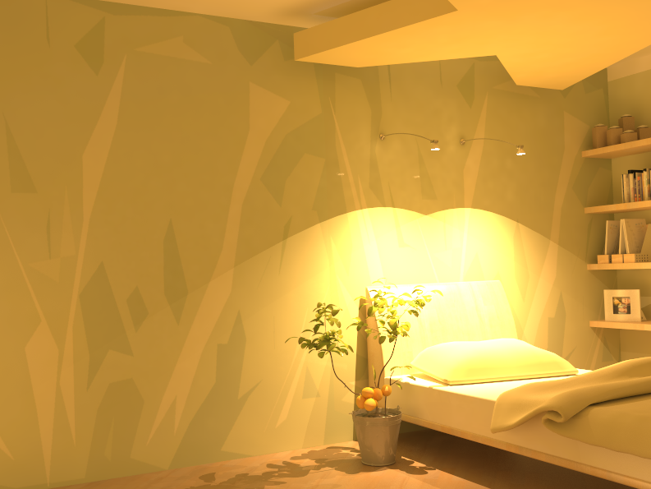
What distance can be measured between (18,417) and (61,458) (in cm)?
29

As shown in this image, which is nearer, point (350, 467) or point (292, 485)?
point (292, 485)

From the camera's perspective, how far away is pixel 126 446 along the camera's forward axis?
142 inches

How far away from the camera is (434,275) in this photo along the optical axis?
181 inches

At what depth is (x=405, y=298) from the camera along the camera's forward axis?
4.35 metres

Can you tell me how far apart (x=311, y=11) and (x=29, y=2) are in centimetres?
145

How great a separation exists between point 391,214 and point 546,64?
4.10 ft

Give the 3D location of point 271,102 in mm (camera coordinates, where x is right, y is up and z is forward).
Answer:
(-306, 799, 4088)

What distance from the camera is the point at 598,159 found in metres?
5.36

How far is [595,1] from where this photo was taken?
331cm

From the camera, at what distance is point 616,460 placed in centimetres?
277

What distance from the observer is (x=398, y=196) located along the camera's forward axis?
448 cm

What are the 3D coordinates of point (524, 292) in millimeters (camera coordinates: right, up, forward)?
(1333, -325, 4950)

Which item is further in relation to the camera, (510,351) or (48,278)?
(510,351)

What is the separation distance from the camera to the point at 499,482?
3384 mm

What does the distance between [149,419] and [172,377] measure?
24 cm

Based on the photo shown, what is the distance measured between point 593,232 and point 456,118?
1415mm

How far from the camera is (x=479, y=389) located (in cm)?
362

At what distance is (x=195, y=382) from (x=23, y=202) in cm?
126

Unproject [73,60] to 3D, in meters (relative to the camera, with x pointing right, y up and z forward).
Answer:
(-1.25, 0.91, 3.56)

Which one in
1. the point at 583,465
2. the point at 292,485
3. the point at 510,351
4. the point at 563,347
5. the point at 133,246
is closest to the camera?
the point at 583,465

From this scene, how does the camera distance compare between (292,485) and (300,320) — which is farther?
(300,320)

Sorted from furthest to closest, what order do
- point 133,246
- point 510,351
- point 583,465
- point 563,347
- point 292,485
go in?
point 563,347
point 510,351
point 133,246
point 292,485
point 583,465
